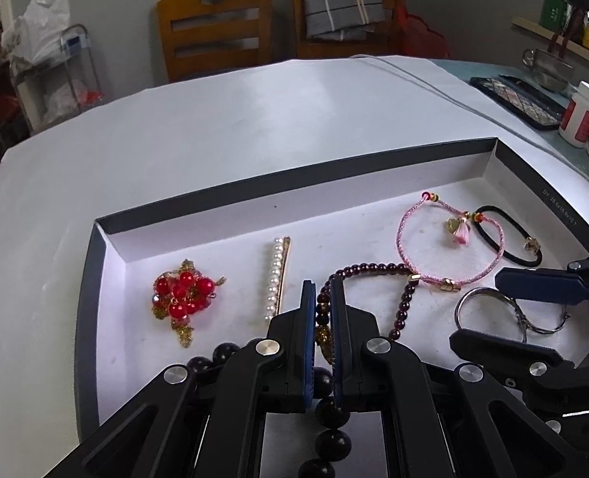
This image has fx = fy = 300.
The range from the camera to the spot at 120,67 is 33.8 in.
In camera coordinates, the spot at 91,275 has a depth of 5.0 in.
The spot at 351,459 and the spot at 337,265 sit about 4.1 in from each other.
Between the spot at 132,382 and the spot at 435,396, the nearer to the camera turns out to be the spot at 435,396.
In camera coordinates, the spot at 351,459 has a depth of 4.0 in.
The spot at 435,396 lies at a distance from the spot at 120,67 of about 50.0 in.
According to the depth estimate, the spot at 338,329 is 3.5 in from the camera.
